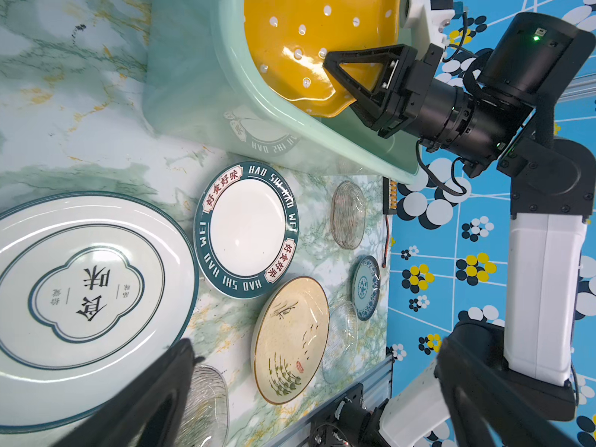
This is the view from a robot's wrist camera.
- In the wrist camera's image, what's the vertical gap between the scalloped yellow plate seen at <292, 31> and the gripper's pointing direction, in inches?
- Estimate: 4.8 inches up.
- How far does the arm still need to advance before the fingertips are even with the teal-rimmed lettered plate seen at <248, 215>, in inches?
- Around 10.3 inches to go.
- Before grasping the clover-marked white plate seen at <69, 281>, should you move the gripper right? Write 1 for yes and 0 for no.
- 0
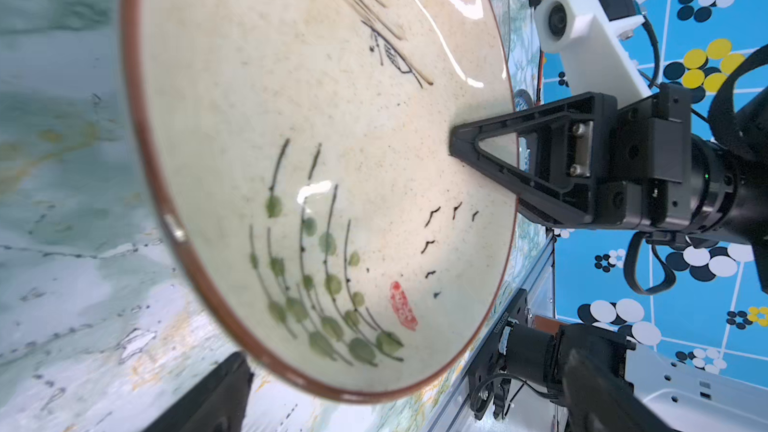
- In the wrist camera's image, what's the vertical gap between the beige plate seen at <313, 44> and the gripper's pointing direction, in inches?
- Estimate: 3.1 inches up.
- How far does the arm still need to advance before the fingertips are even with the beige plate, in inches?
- Around 2.3 inches to go.
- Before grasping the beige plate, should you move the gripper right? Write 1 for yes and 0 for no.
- 0
